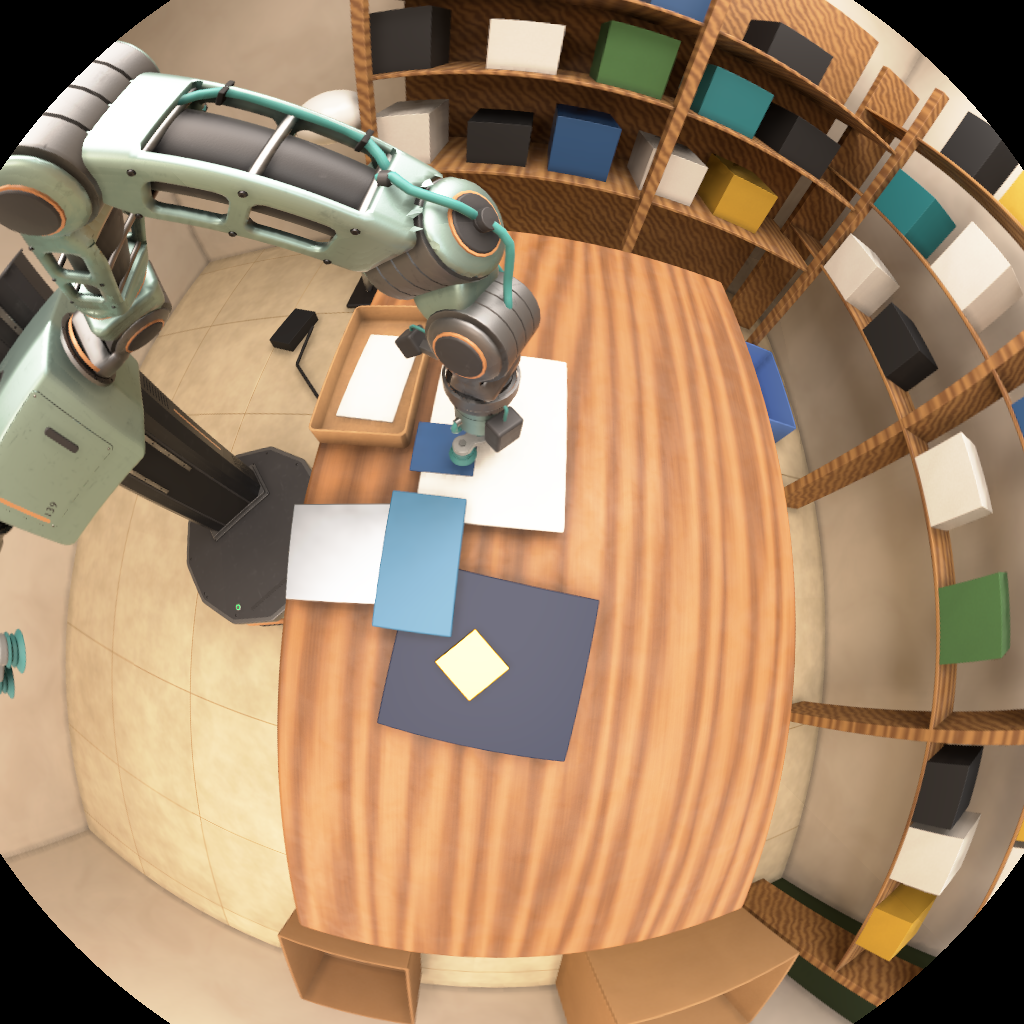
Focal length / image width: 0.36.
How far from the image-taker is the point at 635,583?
45.5 cm

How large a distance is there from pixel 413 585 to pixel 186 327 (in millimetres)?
2447

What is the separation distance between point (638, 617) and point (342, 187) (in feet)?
1.65

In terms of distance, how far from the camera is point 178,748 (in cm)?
85.2

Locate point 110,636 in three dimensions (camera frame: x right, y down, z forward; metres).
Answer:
(-1.879, 0.583, 0.921)

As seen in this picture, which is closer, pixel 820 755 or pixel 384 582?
pixel 384 582

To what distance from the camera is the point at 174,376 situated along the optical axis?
4.354 feet

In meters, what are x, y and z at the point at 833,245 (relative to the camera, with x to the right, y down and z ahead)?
(1.301, -1.078, 0.806)

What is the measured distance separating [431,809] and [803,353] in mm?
2417

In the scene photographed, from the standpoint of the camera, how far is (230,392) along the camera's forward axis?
132.5 centimetres

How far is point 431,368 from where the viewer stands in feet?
1.71

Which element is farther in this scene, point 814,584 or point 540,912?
point 814,584

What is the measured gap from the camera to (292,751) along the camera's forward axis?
1.135ft

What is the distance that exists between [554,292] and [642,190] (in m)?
0.89

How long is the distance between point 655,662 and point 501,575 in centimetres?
23.0

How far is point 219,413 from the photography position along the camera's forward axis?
1.29 m

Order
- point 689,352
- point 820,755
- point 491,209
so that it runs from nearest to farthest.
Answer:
1. point 491,209
2. point 689,352
3. point 820,755

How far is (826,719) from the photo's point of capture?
83.7 cm

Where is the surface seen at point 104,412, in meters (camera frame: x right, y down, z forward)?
(-0.544, -0.133, 0.264)

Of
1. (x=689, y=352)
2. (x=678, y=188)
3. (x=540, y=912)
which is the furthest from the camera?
(x=678, y=188)

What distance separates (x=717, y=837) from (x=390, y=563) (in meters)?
0.63

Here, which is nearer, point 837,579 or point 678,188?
point 678,188

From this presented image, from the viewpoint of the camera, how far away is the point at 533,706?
0.38m
